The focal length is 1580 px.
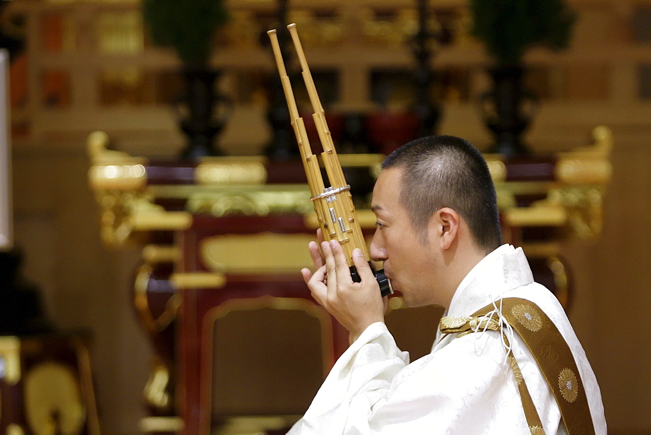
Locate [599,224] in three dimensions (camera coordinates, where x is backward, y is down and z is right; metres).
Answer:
(-5.21, 0.02, 0.90)

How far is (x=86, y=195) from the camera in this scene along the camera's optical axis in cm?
744

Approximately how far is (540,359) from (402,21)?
5.47 metres

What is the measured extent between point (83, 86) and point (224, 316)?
1300 millimetres

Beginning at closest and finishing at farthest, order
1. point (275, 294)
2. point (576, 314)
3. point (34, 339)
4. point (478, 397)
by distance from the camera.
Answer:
1. point (478, 397)
2. point (275, 294)
3. point (34, 339)
4. point (576, 314)

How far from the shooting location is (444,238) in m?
2.58

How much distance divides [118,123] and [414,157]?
506 cm

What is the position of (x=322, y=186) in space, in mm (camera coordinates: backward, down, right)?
(-2699, -53, -5)

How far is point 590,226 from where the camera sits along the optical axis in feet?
17.1

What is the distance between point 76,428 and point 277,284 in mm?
1495

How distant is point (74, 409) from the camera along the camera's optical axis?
604cm

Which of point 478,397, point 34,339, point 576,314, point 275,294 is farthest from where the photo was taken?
point 576,314

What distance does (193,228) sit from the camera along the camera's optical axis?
4.86 metres

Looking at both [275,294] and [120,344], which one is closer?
[275,294]

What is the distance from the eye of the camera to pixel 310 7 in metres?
7.66

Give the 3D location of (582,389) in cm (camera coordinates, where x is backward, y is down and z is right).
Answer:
(-238, 26, 39)

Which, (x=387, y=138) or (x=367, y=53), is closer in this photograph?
(x=387, y=138)

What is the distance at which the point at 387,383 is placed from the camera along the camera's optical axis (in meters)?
2.46

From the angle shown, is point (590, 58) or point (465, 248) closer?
point (465, 248)

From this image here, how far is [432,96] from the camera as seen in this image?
24.5 ft

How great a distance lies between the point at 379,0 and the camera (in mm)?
7582

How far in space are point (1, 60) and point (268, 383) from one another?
1.92 meters

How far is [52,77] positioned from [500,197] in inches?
126
